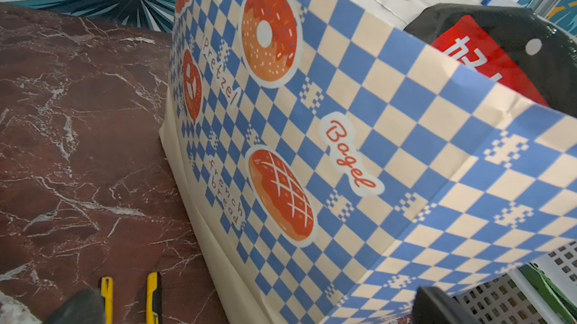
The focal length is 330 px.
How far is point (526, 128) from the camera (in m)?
0.105
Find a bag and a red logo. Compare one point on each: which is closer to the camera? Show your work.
Bag: at (372, 174), depth ≈ 13.6 cm
Red logo: at (191, 72), depth ≈ 25.0 cm
Compare the depths: 13.6 < 25.0
Closer: bag
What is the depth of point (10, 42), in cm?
46.5
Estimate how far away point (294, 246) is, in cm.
18.1
